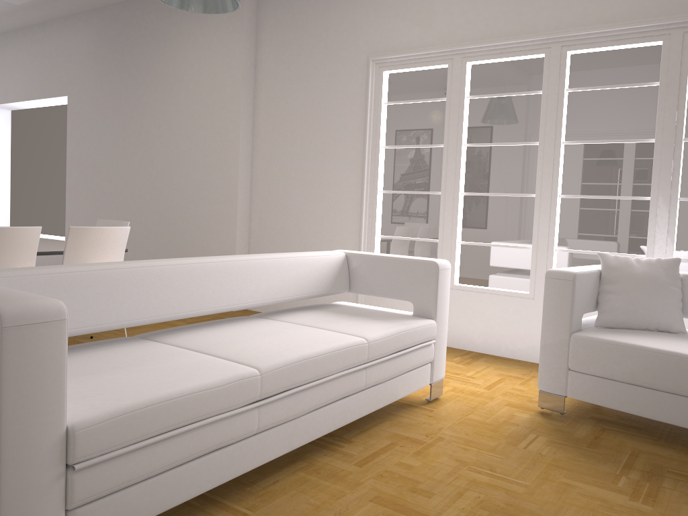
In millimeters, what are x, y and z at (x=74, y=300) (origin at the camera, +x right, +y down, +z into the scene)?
(-1033, 211, 2282)

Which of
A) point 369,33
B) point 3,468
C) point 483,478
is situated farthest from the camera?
point 369,33

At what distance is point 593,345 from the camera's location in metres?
3.23

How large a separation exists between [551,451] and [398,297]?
1.20m

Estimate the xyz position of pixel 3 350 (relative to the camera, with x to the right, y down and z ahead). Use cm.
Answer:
(-84, 26, 147)

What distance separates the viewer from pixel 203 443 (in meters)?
2.03

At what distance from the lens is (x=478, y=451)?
2.85 m

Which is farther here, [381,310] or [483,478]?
[381,310]

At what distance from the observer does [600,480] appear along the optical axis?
8.53 ft

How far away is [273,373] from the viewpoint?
2.30 metres

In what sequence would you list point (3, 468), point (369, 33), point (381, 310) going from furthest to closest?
1. point (369, 33)
2. point (381, 310)
3. point (3, 468)

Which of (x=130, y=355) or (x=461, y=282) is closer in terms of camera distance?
(x=130, y=355)

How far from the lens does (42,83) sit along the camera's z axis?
8265 mm

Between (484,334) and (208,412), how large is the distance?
10.7 feet

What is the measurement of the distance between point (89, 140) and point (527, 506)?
7.06 meters

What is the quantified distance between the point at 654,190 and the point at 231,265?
2988 millimetres

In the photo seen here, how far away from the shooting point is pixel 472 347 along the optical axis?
492 cm

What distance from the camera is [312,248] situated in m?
5.85

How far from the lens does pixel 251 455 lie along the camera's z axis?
7.39 feet

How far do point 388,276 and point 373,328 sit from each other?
64 cm

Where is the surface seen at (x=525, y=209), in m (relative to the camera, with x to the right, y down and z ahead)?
(1.43, -0.28, 4.69)

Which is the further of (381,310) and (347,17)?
(347,17)

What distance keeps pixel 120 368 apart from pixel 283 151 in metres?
4.16
